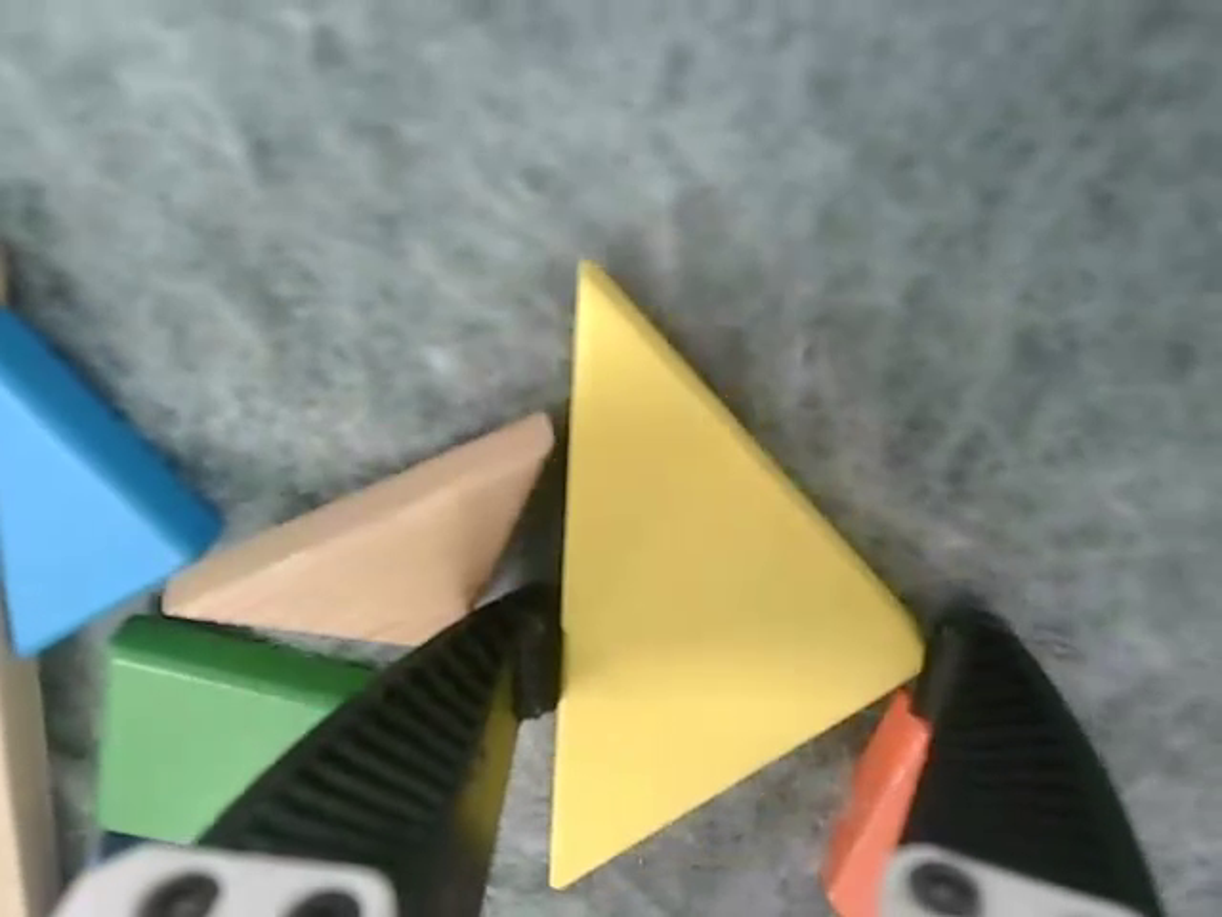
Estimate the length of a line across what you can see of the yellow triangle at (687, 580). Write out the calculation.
Actual size ≈ 3.9 cm
Opposite edges: (563, 575), (886, 590)
Size in the image = √((886 - 563)² + (590 - 575)²) = 323 px
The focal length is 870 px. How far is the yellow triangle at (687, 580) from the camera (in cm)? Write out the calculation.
Depth = focal length · actual size / size in the image = 870 · 3.9 / 323 = 10.5 cm
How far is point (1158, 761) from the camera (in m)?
0.12
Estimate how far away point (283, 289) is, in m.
0.10
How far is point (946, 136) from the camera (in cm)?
8.5
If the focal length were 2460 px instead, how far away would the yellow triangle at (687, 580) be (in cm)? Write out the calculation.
Depth = focal length · actual size / size in the image = 2460 · 3.9 / 323 = 29.7 cm
